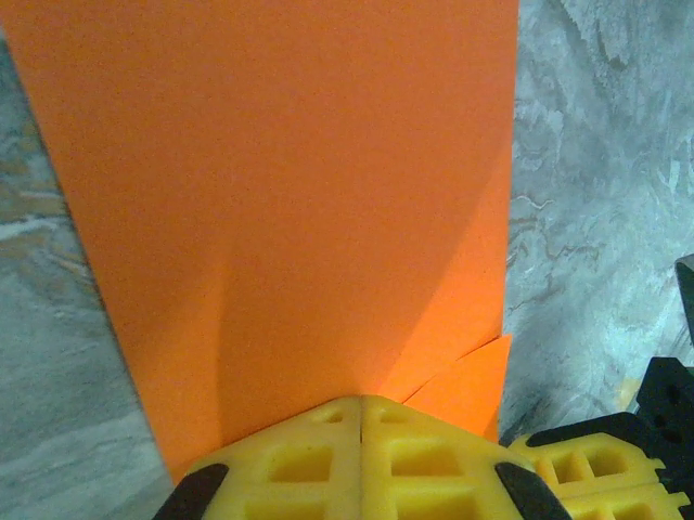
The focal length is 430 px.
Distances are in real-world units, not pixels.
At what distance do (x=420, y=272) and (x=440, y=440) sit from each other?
1.59 inches

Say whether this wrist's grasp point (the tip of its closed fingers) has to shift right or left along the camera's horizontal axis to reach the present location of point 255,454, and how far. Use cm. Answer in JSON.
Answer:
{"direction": "left", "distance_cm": 1.6}

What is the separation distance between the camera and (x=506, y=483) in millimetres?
57

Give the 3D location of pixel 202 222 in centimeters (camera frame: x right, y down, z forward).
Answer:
(-2.2, -0.5, 6.1)

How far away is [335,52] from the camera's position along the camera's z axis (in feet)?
0.23

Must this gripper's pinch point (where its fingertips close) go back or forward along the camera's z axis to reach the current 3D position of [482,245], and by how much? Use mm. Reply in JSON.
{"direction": "forward", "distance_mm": 24}

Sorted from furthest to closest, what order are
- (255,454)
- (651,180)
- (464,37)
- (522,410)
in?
(651,180) → (522,410) → (464,37) → (255,454)

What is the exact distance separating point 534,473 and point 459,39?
8.5 centimetres

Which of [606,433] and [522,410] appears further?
[522,410]

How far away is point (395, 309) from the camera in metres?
0.10

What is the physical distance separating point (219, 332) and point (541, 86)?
0.373 feet

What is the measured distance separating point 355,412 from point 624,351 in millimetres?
269

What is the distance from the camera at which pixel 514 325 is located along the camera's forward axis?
145mm

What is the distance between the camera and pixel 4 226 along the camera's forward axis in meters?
0.05

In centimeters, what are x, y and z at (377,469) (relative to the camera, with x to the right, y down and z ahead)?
(0.4, 3.0, 6.1)

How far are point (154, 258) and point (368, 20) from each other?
0.05 meters

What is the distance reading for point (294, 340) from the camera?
0.08 meters

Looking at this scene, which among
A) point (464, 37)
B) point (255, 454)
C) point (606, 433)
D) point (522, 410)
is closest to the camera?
point (255, 454)

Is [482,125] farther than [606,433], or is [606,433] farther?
[606,433]

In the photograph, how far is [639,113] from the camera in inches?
7.63

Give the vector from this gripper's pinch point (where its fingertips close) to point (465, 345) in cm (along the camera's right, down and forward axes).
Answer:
(3.2, -1.1, 3.0)

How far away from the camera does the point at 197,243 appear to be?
0.06 metres

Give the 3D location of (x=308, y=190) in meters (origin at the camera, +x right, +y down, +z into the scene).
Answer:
(-0.007, -0.012, 0.073)

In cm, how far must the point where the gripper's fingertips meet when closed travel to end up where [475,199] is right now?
6.2

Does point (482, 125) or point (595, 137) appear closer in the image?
point (482, 125)

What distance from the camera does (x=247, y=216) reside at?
0.07 m

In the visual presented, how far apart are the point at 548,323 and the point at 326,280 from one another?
0.12 metres
